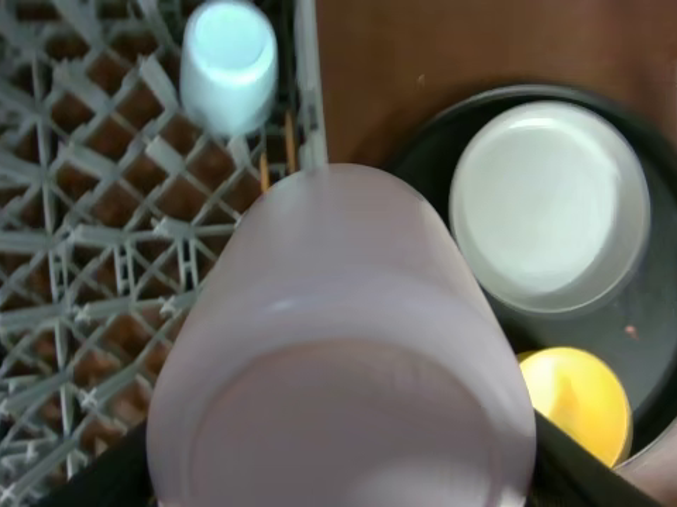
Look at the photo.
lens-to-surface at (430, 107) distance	417 millimetres.
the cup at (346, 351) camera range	62 millimetres.
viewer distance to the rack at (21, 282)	364 millimetres.
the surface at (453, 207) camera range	396 millimetres.
